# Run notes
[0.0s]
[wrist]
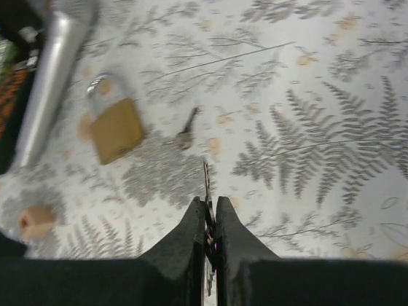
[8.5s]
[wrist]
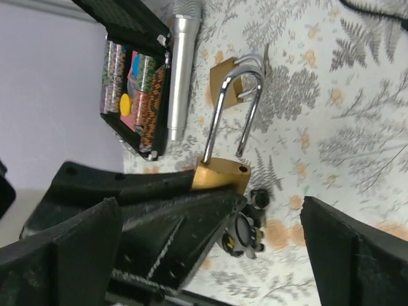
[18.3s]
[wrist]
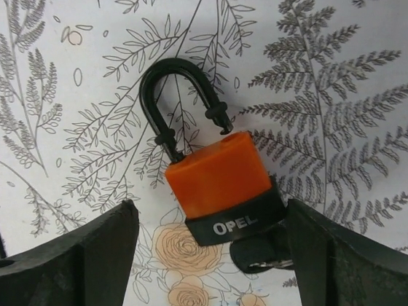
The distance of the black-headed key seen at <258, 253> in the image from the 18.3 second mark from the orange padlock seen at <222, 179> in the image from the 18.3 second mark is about 4.6 centimetres.
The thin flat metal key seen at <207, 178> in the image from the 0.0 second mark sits 30.2 centimetres from the camera.
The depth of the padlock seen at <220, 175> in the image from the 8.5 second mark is 16.8 centimetres.
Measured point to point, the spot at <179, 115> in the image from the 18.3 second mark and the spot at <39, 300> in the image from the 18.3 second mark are 9.8 centimetres apart.
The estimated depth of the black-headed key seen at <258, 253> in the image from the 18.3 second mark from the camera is 15.2 centimetres.
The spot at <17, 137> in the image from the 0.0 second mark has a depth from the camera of 44.7 centimetres.
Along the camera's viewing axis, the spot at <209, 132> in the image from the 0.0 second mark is 30.6 centimetres out.
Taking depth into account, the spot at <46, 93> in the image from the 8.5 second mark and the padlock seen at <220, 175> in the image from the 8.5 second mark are 77.1 centimetres apart.
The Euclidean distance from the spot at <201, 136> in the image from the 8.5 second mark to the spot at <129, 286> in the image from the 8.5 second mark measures 36.3 centimetres.
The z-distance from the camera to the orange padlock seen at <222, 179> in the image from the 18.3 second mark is 13.4 centimetres.
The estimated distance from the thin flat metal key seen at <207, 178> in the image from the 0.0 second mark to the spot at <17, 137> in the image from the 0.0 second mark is 30.5 centimetres.
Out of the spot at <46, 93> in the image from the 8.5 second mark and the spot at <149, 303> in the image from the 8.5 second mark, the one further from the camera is the spot at <46, 93> in the image from the 8.5 second mark.
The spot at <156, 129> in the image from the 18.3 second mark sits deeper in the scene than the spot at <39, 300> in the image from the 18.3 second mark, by 7.6 centimetres.
